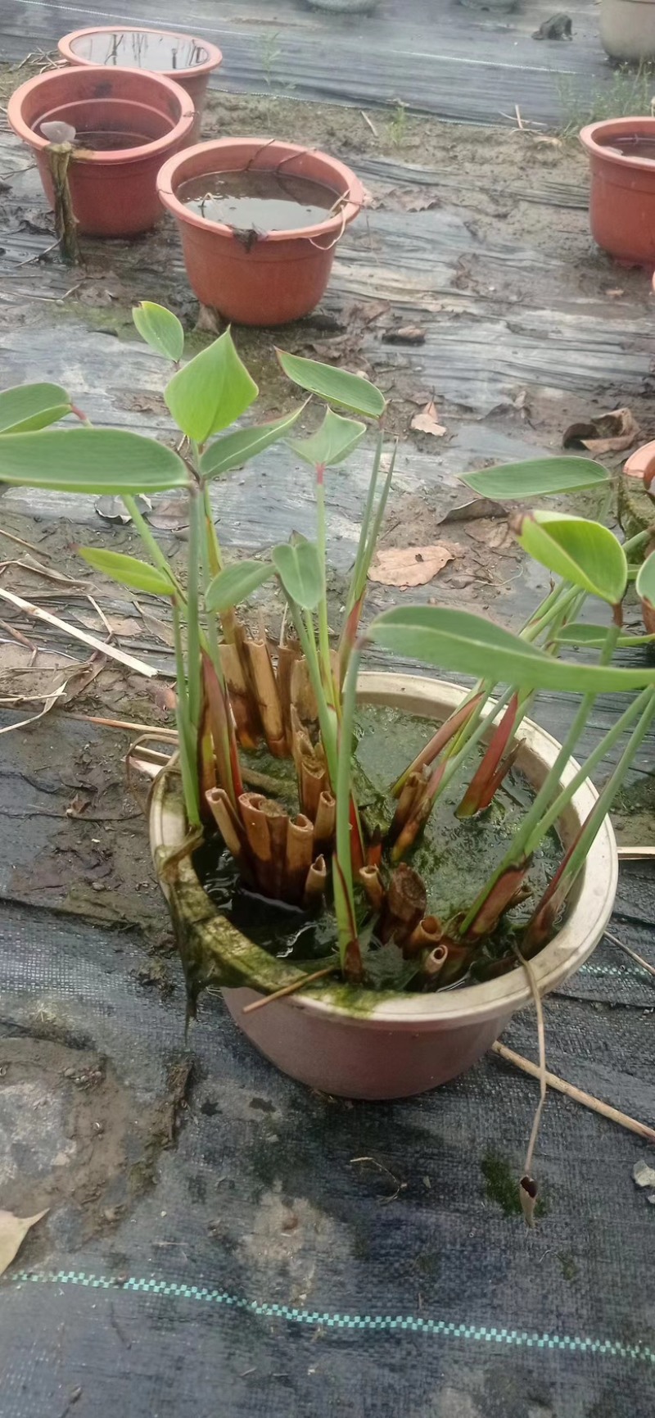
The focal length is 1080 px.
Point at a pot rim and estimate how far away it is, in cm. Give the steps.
Location: (491, 990)
Opposite edges: (151, 803), (602, 935)
Span in the image = sqrt((602 - 151)**2 + (935 - 803)**2) = 470 px
Actual span ~ 32.6 cm
Depth = focal length * actual span / span in the image = 1080 * 32.6 / 470 = 74.9 cm
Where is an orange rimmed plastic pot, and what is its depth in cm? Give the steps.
Location: (269, 254)
Opposite edges: (230, 138), (286, 322)
Span in the image = sqrt((286 - 230)**2 + (322 - 138)**2) = 192 px
Actual span ~ 32.2 cm
Depth = focal length * actual span / span in the image = 1080 * 32.2 / 192 = 181.1 cm
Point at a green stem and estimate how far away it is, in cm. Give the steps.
Location: (544, 791)
Opposite edges: (465, 933), (618, 627)
Span in the image = sqrt((618 - 465)**2 + (933 - 627)**2) = 342 px
Actual span ~ 21.5 cm
Depth = focal length * actual span / span in the image = 1080 * 21.5 / 342 = 67.9 cm
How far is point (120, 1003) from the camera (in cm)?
96.7
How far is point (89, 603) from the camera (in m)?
1.334
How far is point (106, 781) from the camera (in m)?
1.127
